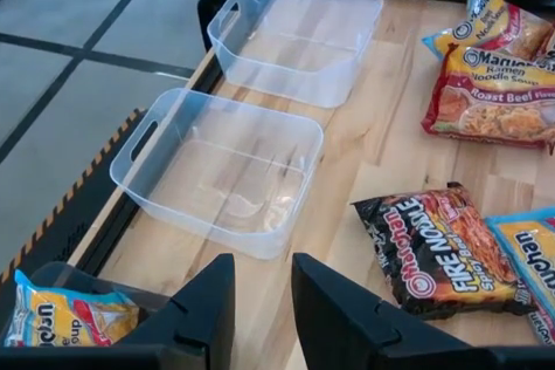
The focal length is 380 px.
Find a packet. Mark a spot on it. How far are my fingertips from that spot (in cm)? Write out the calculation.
Where the fingertips would meet: pixel (261, 271), depth: about 11.0 cm
Packet: pixel (450, 275), depth: about 32.9 cm
Ahead = object depth - fingertip depth = 32.9 - 11.0 = 21.9 cm
Right of the fingertips: about 18.6 cm
Down from the fingertips: about 4.3 cm
Total distance = sqrt(ahead^2 + right^2 + down^2) = sqrt(21.9^2 + 18.6^2 + 4.3^2) = 29.1 cm
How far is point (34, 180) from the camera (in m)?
1.636
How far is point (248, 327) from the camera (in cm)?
37.8
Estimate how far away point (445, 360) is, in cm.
4.3
